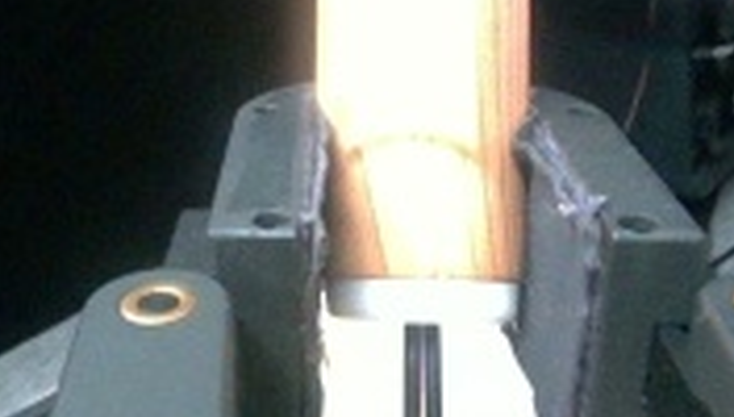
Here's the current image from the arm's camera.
Ranking the surface at (56, 106) and the surface at (448, 156) by depth, the farther comes out as the surface at (56, 106).
The surface at (56, 106) and the surface at (256, 243) are 111.4 cm apart.
The camera's distance to the surface at (256, 243) comes out to 7.6 cm.
Between the surface at (118, 143) and the surface at (686, 27), the distance is 87.2 cm.
Looking through the camera, the surface at (127, 323) is about 6.9 cm away.
Of the surface at (686, 27) and the surface at (118, 143), the one farther from the camera is the surface at (686, 27).
